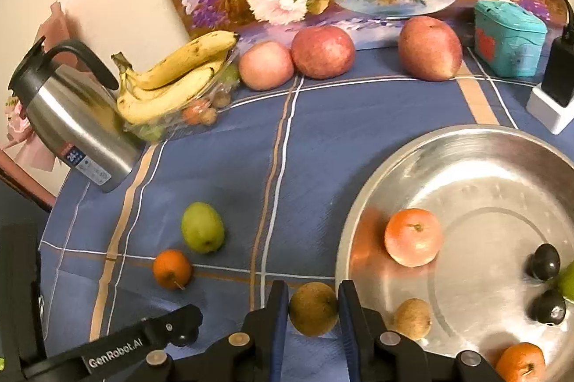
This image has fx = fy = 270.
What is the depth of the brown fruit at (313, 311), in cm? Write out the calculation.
Actual size ≈ 2.6 cm
Edge pixels: (313, 281), (313, 337)
Size in the image = 337 - 281 = 56 px
Depth = focal length * actual size / size in the image = 270 * 2.6 / 56 = 12.5 cm
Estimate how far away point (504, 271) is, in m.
0.156
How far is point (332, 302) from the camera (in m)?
0.121
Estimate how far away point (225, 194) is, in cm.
25.9
